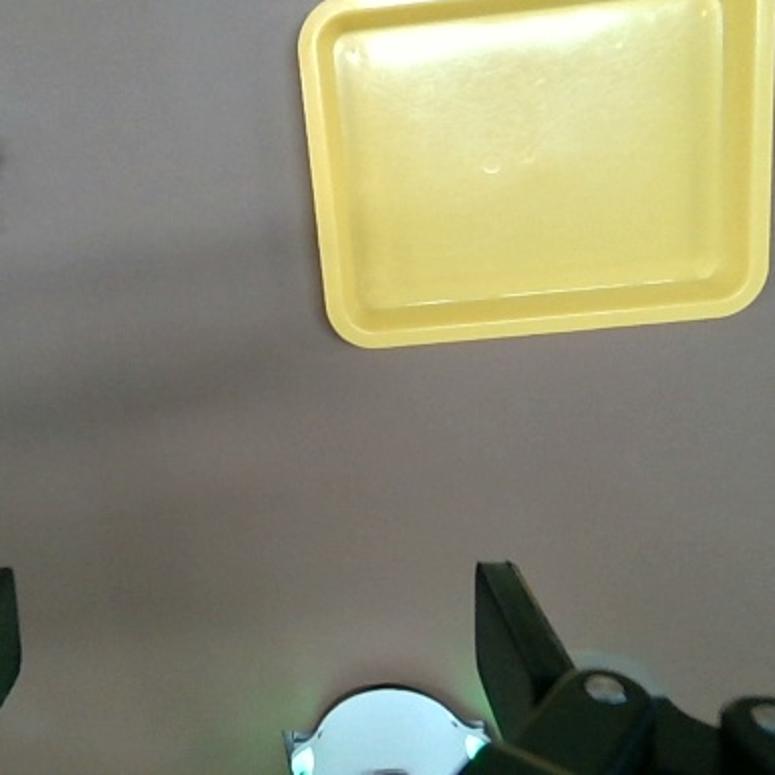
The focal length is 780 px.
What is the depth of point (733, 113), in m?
0.57
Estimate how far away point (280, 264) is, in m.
0.63
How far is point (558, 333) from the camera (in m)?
0.62
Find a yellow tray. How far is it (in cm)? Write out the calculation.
Position in the image: (542, 145)
Opposite edges: (313, 174), (770, 127)
Apparent size = √((770 − 313)² + (174 − 127)²) = 459 px
Real size ≈ 33.3 cm
Distance from the camera = focal length × real size ÷ apparent size = 780 × 33.3 ÷ 459 = 56.6 cm
